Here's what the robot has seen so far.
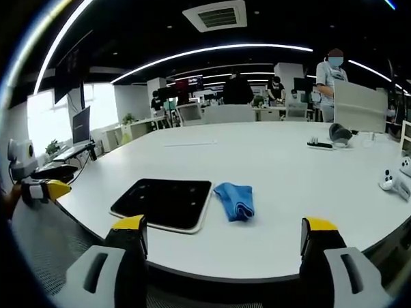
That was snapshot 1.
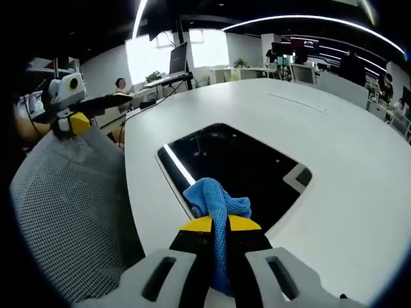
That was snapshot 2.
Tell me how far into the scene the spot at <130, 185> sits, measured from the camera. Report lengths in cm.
approximately 18.4 cm
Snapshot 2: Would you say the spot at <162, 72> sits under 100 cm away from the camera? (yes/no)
no
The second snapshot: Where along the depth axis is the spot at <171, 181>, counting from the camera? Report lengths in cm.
approximately 17.8 cm
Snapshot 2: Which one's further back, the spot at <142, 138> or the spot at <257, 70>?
the spot at <257, 70>
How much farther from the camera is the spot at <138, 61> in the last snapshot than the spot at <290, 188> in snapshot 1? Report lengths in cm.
287.9 cm
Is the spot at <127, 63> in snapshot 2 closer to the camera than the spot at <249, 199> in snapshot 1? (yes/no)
no
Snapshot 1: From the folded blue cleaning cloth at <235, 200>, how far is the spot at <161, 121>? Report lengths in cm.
approximately 474.1 cm
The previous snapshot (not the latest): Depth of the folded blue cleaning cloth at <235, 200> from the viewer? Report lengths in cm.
approximately 21.9 cm
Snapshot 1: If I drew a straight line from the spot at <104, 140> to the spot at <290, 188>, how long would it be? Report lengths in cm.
approximately 540.2 cm
